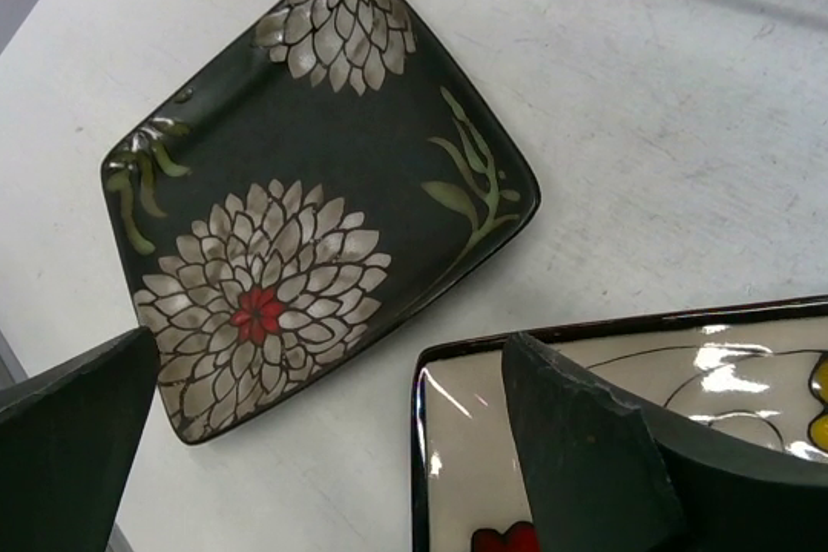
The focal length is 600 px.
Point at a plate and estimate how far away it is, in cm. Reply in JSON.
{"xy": [330, 175], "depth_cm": 29.6}
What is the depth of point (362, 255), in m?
0.273
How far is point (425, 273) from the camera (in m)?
0.249
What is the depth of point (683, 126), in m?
0.235
